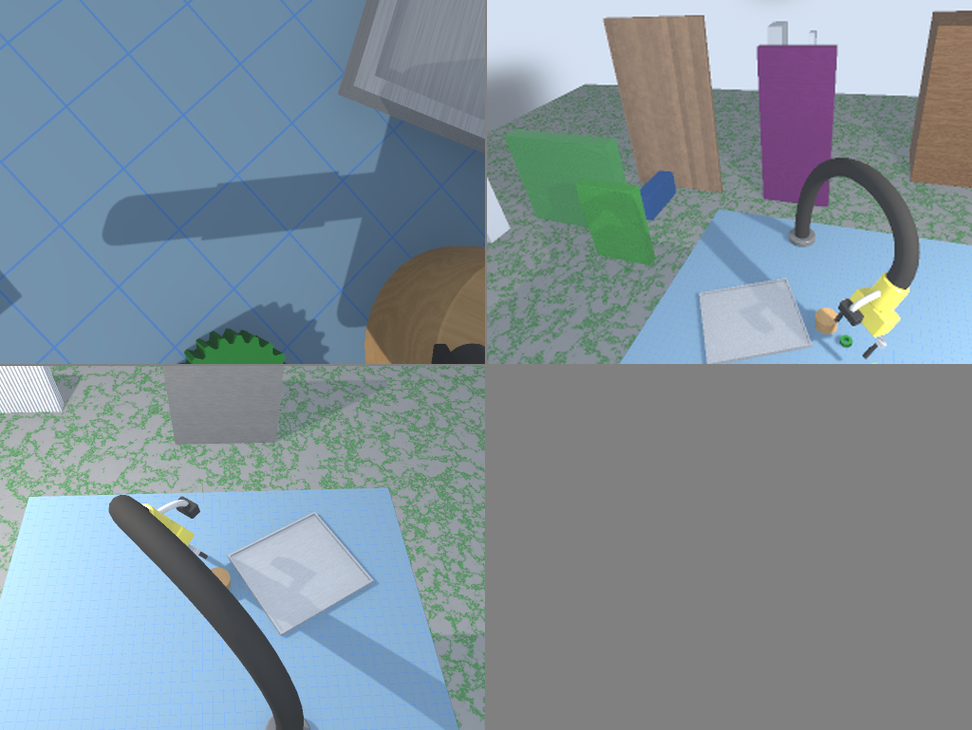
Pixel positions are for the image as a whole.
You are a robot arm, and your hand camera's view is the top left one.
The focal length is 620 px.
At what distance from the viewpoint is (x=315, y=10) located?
0.589ft

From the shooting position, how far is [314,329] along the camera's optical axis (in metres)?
0.171

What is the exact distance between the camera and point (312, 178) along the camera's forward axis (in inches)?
6.88

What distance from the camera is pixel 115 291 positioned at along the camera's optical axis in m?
0.158

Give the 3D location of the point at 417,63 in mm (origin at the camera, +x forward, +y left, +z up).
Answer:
(183, -50, 34)

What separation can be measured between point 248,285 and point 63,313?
0.160 feet

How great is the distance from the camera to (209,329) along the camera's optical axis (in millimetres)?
164

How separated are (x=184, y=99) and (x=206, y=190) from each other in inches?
0.98

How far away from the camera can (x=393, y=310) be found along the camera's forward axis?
164mm

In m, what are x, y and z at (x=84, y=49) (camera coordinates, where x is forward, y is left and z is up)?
(0.161, 0.041, 0.035)

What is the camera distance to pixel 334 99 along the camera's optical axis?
0.179 m

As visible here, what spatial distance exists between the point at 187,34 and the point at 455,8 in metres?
0.080

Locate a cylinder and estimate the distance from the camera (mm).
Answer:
(455, 315), 143 mm

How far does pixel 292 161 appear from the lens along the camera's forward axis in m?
0.174
